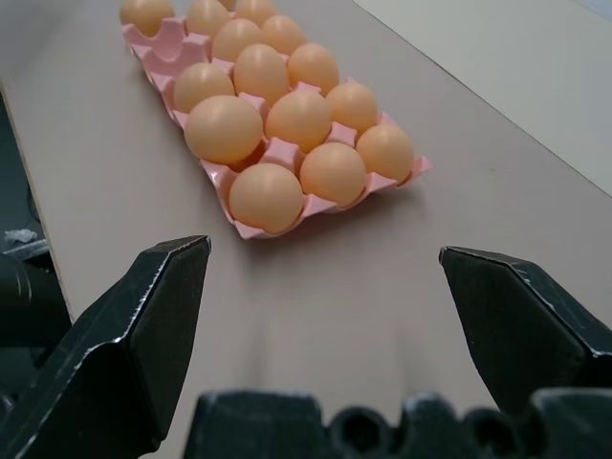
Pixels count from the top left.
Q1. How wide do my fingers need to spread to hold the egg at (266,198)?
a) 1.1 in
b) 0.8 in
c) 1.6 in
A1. c)

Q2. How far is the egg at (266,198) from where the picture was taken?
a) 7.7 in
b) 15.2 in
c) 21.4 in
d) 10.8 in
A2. a)

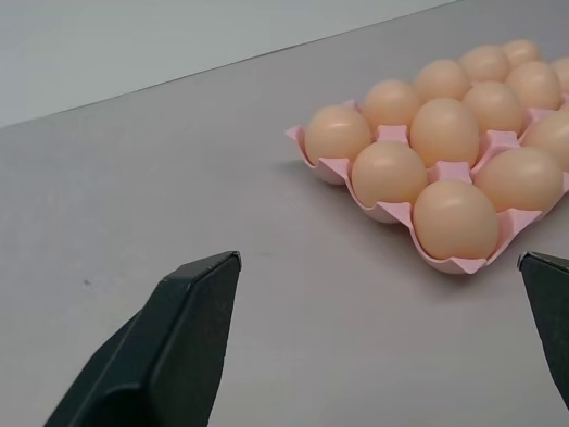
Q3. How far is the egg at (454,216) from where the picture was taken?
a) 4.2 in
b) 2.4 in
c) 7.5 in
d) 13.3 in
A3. c)

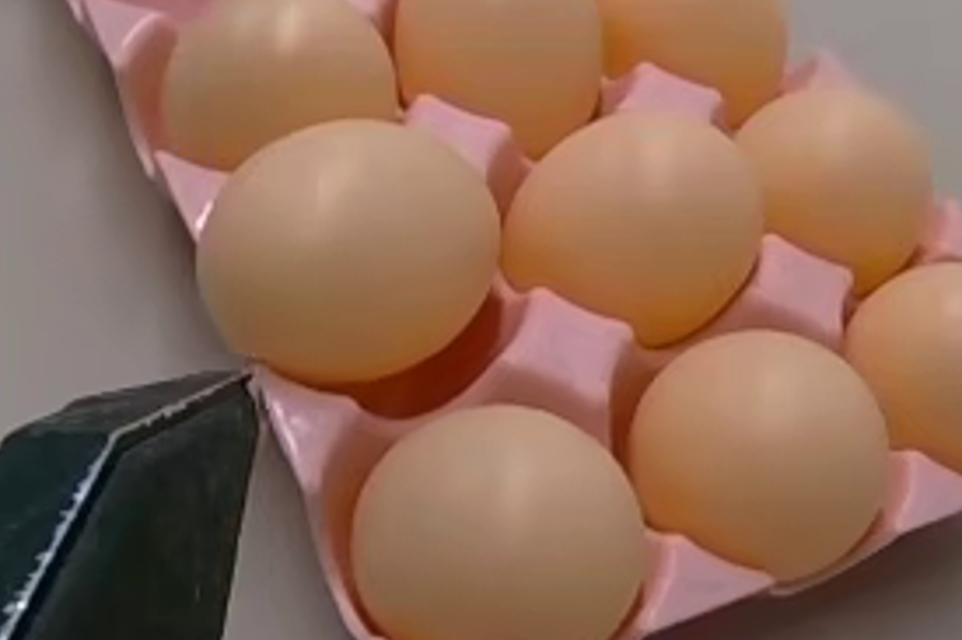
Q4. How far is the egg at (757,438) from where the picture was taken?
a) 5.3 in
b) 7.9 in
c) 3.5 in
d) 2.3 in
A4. b)

